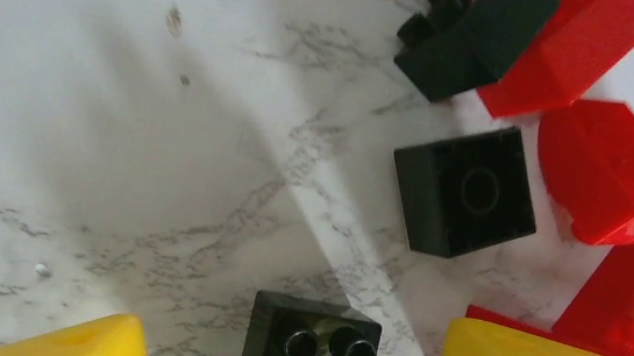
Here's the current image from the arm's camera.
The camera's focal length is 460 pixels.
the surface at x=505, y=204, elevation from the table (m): 0.021
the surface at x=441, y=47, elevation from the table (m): 0.022
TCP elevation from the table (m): 0.038
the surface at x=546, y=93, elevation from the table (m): 0.025
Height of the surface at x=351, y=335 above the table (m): 0.023
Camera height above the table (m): 0.128
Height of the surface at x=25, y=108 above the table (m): 0.000
